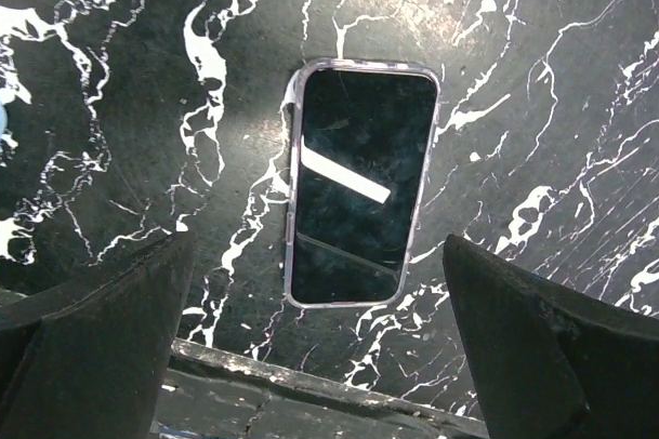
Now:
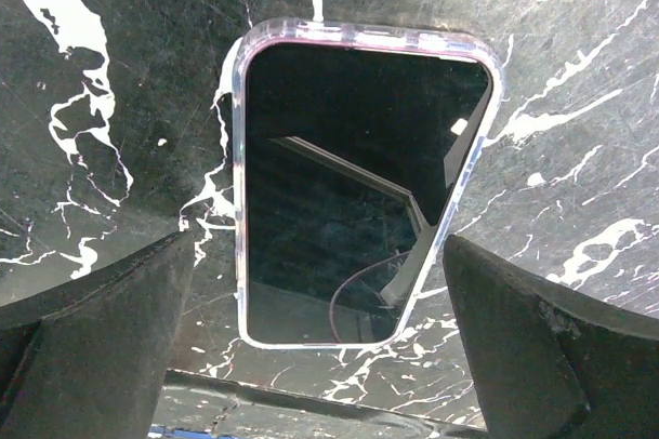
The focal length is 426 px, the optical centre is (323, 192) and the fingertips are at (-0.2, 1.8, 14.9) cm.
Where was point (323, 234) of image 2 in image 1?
[345, 198]
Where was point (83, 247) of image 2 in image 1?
[180, 222]
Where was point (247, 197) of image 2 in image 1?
[298, 170]
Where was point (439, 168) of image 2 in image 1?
[413, 145]
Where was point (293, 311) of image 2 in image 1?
[325, 268]
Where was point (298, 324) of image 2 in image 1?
[328, 283]
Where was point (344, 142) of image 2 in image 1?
[357, 129]
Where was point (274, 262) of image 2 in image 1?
[312, 223]
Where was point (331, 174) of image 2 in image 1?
[349, 152]
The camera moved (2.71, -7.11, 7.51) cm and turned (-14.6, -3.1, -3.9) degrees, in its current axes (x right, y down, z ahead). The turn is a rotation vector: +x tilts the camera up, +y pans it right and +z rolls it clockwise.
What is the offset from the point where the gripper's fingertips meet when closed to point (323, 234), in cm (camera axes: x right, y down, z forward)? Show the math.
In image 1: (345, 198)
Lens distortion: small
Corrected for the turn = (345, 198) rotated by (14.6, 3.1, 3.9) degrees = (373, 90)
Disparity in y = 90 - 234 = -144 px
Pixels from centre = 90 - 192 = -102 px
Depth = (focal length * move down - pixels from centre * move ahead) / disparity = (426 * (-7.11) - (-102) * 7.51) / (-144) = (-3028.86 - (-766.02)) / (-144) = -2262.84 / (-144) = 15.7 cm
Right of the camera = (x - centre x) * depth / focal length = (323 - 323) * 15.7 / 426 = 0.0 cm
Down from the camera = (y - centre y) * depth / focal length = (234 - 192) * 15.7 / 426 = 1.5 cm
Offset = (right, down, depth) - fingertips = (0.0, 1.5, 15.7) - (-0.2, 1.8, 14.9) = (0.2, -0.3, 0.8) cm
Between the fingers? maybe
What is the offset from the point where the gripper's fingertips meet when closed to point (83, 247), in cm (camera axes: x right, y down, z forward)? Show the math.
In image 1: (180, 222)
Lens distortion: small
Corrected for the turn = (180, 222) rotated by (14.6, 3.1, 3.9) degrees = (205, 104)
Disparity in y = 104 - 247 = -143 px
Pixels from centre = 104 - 192 = -88 px
Depth = (focal length * move down - pixels from centre * move ahead) / disparity = (426 * (-7.11) - (-88) * 7.51) / (-143) = (-3028.86 - (-660.88)) / (-143) = -2367.98 / (-143) = 16.6 cm
Right of the camera ≈ -9.5 cm
Down from the camera ≈ 2.1 cm
Offset = (right, down, depth) - fingertips = (-9.5, 2.1, 16.6) - (-0.2, 1.8, 14.9) = (-9.3, 0.3, 1.7) cm
Between the fingers? no
